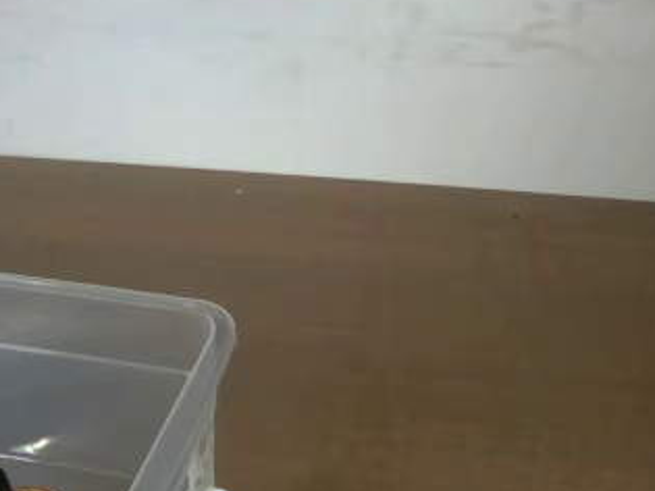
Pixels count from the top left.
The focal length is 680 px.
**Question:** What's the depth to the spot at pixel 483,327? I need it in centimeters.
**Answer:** 43 centimeters.

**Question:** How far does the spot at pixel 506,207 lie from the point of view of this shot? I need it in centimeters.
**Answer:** 59 centimeters.

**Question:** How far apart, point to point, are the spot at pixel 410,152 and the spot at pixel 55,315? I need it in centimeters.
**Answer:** 41 centimeters.

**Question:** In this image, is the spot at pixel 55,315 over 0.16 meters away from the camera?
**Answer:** Yes.

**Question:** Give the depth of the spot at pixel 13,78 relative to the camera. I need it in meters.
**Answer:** 0.62 meters.

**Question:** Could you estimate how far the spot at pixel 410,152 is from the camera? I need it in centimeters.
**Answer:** 61 centimeters.

